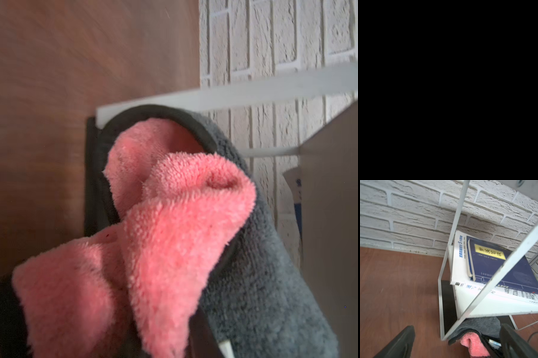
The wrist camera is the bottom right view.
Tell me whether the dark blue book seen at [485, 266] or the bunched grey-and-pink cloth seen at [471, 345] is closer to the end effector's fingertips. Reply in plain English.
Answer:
Looking at the dark blue book seen at [485, 266] and the bunched grey-and-pink cloth seen at [471, 345], the one closer to the robot's fingers is the dark blue book.
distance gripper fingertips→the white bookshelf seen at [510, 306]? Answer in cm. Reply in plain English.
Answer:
Measured from the fingertips, the white bookshelf seen at [510, 306] is 16.4 cm away.
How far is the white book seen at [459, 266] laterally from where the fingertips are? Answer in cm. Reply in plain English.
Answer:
Taken left-right from the claw, the white book seen at [459, 266] is located 0.4 cm right.
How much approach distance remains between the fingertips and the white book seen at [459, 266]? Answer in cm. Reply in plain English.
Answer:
The white book seen at [459, 266] lies ahead of the gripper tips, along the gripper axis, by 14.4 cm.
